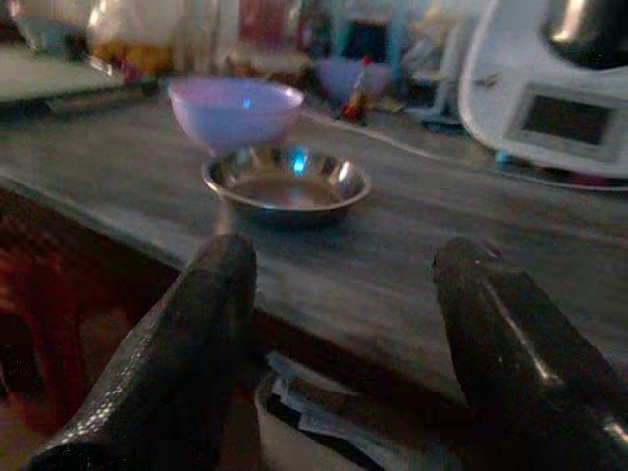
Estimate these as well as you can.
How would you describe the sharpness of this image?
Blurry and somewhat grainy.
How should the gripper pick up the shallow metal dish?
It should grasp the dish gently by its rim and keep it level while lifting.
Camera-to-steel dish near (286, 183) range? A rough figure will do.
The camera is 0.34 m from the steel dish near (286, 183).
Depth-wise, which is further back, the surface at (268, 170) or the counter near (412, 245)?
I think the surface at (268, 170).
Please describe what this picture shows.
Two dark gripper fingers extend towards a grey surface holding a shiny metal dish, a light purple bowl and a white appliance, with a bin-like container below and other items blurred in the background.
Of the surface at (255, 177) and the surface at (337, 252), which is a longer way from the camera?
The surface at (255, 177).
